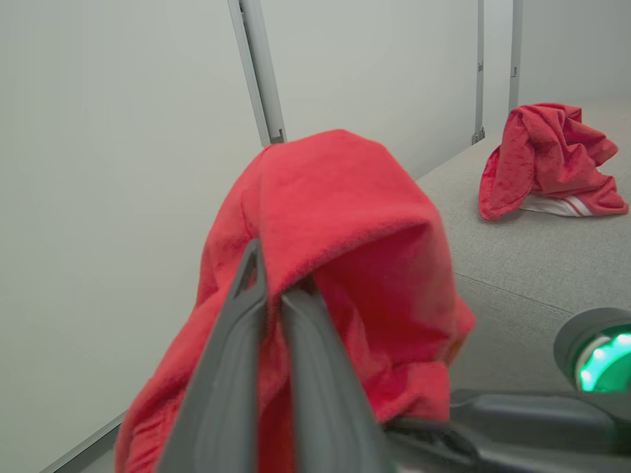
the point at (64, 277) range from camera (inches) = 20.0
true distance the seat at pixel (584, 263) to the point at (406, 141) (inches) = 32.3
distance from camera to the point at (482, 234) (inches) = 18.9
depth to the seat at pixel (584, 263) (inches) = 15.5
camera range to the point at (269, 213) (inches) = 3.6
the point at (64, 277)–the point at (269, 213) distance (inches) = 23.4
